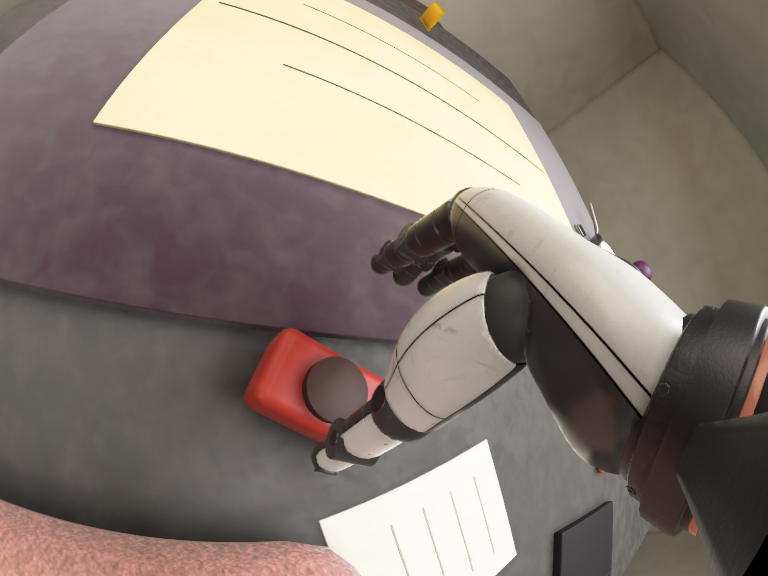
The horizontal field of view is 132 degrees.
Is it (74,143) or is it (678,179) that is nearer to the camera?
(74,143)

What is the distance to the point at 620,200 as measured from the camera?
307.3 cm

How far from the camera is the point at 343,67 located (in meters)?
0.62

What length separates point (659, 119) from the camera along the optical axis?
2591mm

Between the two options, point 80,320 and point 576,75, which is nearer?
point 80,320

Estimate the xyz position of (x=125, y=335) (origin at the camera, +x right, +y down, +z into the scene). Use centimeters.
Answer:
(-24.4, 4.5, 24.5)

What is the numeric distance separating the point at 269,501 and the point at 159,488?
10.6cm

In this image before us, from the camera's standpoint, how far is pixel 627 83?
2.91 meters

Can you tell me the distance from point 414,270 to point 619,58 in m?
4.75

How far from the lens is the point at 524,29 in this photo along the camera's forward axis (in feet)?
8.46

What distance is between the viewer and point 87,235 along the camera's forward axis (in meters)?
0.23

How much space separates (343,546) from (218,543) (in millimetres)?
151

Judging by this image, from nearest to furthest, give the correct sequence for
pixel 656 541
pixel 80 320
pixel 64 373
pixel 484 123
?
pixel 64 373
pixel 80 320
pixel 484 123
pixel 656 541

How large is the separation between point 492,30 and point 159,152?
371.9cm

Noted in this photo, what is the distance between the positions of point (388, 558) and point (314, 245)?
1.258ft

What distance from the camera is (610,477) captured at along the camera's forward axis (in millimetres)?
644

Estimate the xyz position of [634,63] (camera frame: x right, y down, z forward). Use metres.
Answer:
(3.236, -2.901, 2.713)

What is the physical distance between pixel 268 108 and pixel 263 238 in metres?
0.24

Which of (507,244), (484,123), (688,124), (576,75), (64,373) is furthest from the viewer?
(576,75)

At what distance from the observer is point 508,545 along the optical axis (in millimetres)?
381

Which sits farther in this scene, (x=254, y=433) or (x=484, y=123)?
(x=484, y=123)

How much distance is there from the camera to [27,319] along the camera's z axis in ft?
0.60

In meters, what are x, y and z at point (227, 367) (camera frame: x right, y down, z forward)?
(-0.154, 0.078, 0.296)
